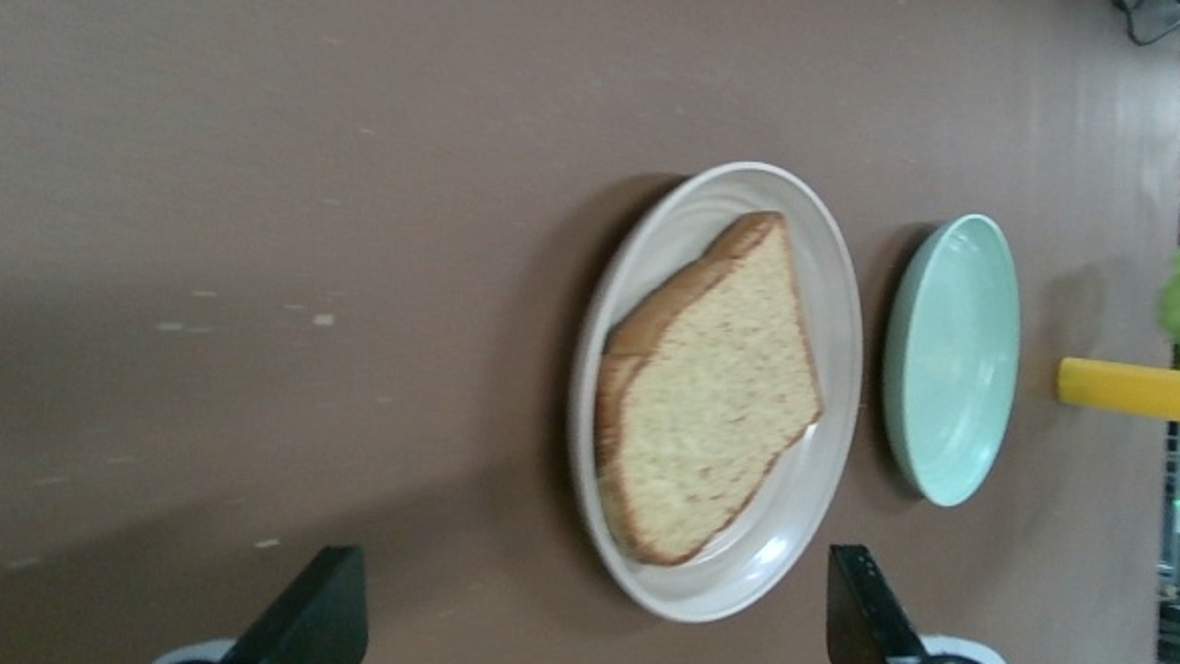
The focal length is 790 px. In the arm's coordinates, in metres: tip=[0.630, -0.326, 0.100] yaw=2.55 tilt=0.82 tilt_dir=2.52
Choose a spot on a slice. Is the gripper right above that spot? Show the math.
Slice: pixel (707, 387)
Where the gripper would land: (357, 450)
Error right in the image ≈ 0.151 m
Error up in the image ≈ -0.009 m (as if seen from straight overhead; perspective puts the point's pixel above the landing spot)
Image right, in the arm's axes = (cos(yaw), sin(yaw)) = (cos(2.55), sin(2.55)) = (-0.830, 0.558)
Image up, in the arm's axes = (-sin(yaw), cos(yaw)) = (-0.558, -0.830)
Move = error right * image right + error up * image up = 0.151 * (-0.830, 0.558) + (-0.009) * (-0.558, -0.830) = (-0.120, 0.092) m
New position = tip + move = (0.630, -0.326) + (-0.120, 0.092) = (0.510, -0.234) m
Distance to move = sqrt((-0.120)^2 + 0.092^2) = 0.151 m
Lined up (within 0.02 m)? 0.151 >= 0.02, so no
